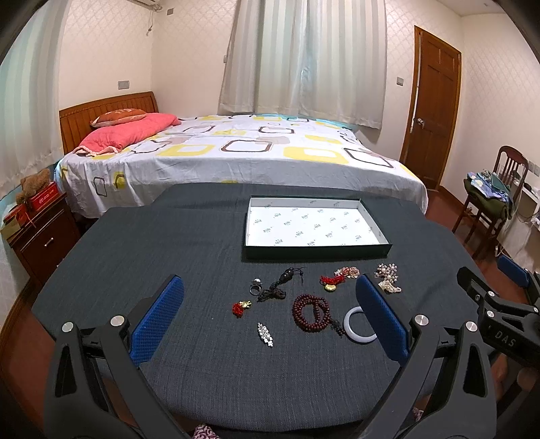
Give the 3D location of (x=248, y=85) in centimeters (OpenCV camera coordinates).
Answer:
(-21.5, -129.4, 174.2)

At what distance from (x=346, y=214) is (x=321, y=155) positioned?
1.084ft

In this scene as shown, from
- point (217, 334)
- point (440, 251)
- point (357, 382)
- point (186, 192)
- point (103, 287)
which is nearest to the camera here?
point (357, 382)

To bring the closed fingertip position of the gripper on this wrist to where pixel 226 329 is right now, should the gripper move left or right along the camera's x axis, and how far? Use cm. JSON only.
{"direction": "left", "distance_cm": 6.7}

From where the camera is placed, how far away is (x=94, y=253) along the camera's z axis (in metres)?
0.376

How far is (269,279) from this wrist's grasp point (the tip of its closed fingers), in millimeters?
256

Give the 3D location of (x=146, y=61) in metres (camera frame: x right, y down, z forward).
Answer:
(-1.378, -1.741, 1.502)

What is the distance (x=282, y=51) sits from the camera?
4.966 feet

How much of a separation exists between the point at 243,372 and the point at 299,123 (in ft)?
5.790

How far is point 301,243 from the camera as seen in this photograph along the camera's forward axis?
1.510ft

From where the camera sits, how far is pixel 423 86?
148.4cm

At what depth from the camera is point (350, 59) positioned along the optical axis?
146.1 cm

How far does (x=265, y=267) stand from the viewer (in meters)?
0.398

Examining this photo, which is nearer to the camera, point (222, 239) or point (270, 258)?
point (270, 258)

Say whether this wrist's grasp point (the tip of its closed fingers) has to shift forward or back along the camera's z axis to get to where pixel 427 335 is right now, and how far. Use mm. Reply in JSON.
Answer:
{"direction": "back", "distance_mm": 79}

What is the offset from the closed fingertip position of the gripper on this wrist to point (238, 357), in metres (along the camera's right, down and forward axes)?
(-0.045, 0.164, 0.115)

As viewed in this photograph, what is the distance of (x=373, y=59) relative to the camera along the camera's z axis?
4.723 ft

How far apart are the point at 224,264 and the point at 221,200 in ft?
0.899

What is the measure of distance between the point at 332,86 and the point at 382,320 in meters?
2.116

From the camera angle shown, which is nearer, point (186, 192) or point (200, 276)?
point (200, 276)

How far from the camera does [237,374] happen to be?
22.2 cm

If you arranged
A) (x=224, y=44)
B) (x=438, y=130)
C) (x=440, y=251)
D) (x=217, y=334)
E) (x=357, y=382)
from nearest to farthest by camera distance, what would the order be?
(x=357, y=382)
(x=217, y=334)
(x=440, y=251)
(x=224, y=44)
(x=438, y=130)

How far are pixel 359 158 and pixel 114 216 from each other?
983 mm

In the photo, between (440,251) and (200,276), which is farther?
(440,251)

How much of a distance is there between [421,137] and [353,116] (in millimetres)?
946

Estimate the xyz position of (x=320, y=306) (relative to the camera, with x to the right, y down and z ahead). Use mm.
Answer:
(86, 151, 323)

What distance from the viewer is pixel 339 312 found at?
0.315 meters
